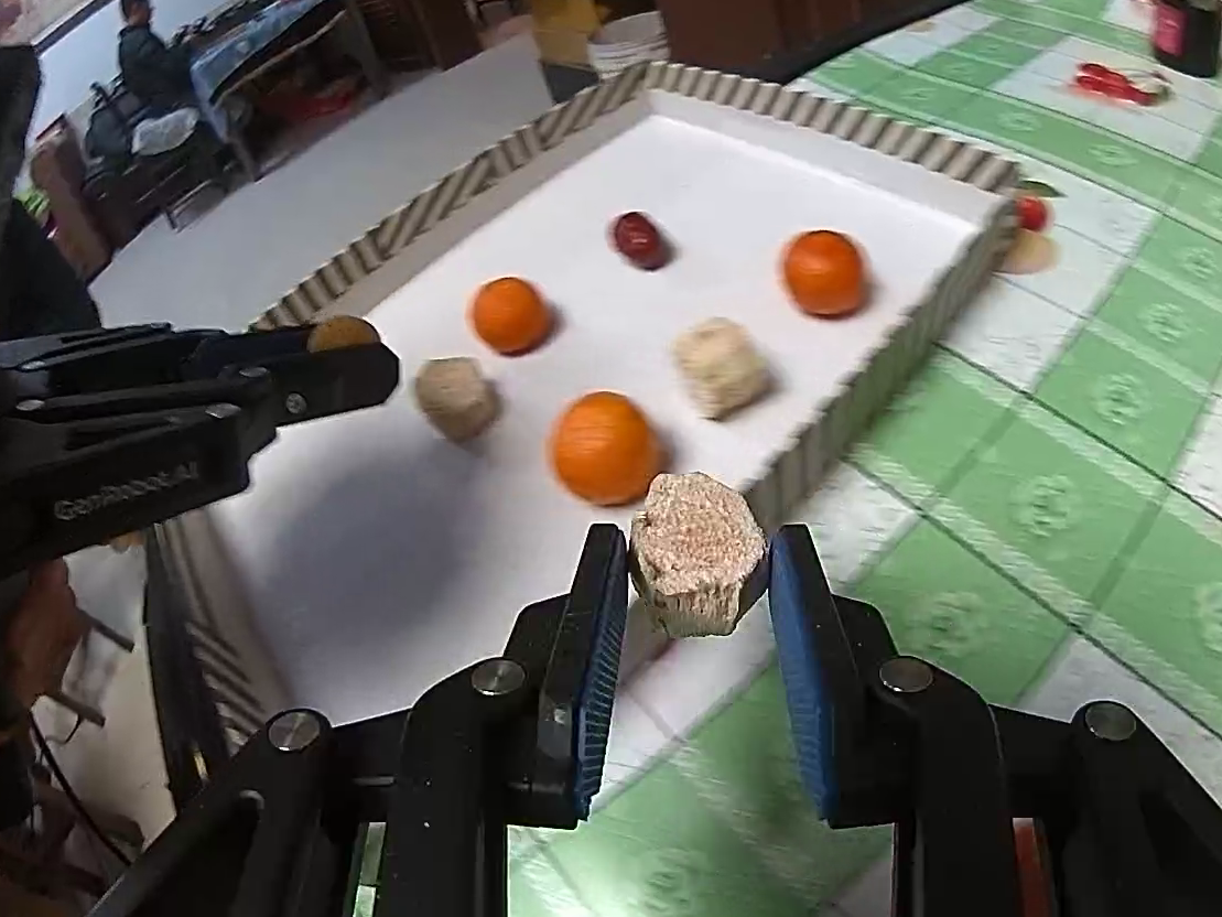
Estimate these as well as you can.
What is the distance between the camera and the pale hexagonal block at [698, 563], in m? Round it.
0.11
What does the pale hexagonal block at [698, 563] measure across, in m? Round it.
0.02
